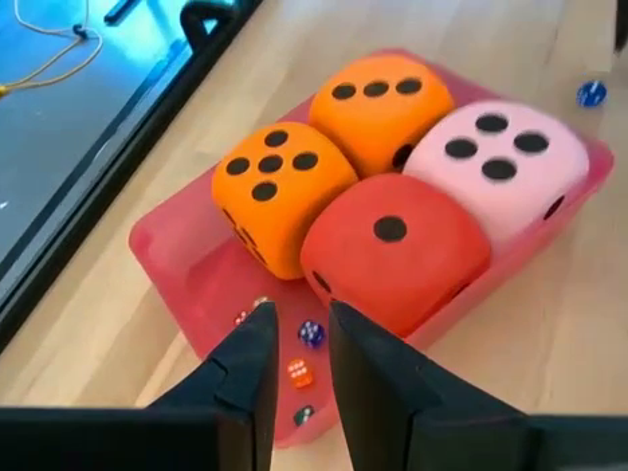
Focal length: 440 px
In this wrist-cam shot, is the pink die seen at (499, 154) on the left or the right side of the fingers?
a. left
b. right
b
lateral delta fingertips to the red die seen at (395, 250)
a. left: 6.1 centimetres
b. right: 6.1 centimetres
b
how much further does the gripper need to advance to be level with the pink die seen at (499, 154)
a. 15.2 centimetres
b. 23.0 centimetres
a
According to the camera on the gripper, do we move up or down to point at the pink die seen at (499, 154)?
a. down
b. up
b
